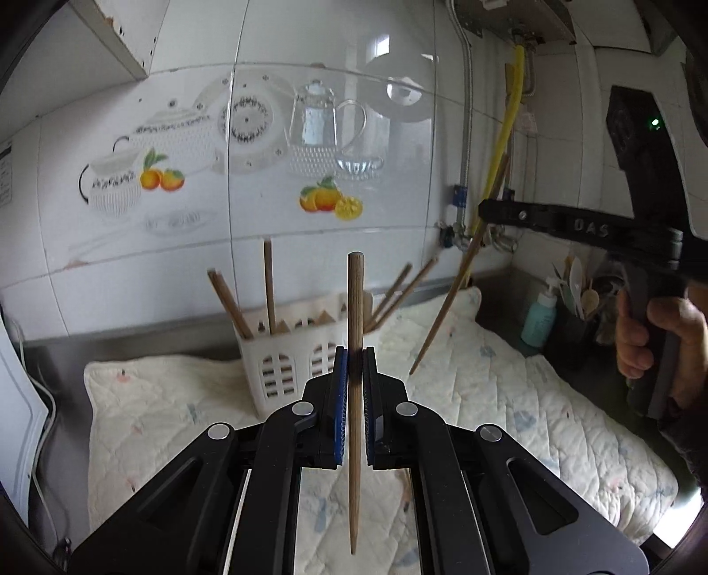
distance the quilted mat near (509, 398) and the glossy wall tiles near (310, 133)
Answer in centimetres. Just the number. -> 50.7
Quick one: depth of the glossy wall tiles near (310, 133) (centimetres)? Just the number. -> 33.2
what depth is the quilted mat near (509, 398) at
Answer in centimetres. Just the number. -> 37.0
